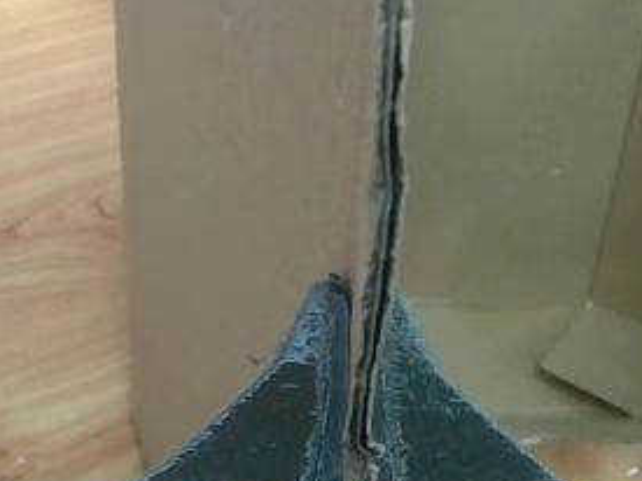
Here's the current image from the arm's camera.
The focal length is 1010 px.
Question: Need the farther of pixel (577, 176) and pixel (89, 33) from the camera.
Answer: pixel (89, 33)

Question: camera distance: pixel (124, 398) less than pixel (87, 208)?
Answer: yes

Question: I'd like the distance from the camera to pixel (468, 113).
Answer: around 378 mm

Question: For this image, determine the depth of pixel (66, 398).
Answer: around 385 mm

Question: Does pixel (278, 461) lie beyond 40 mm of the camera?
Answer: yes

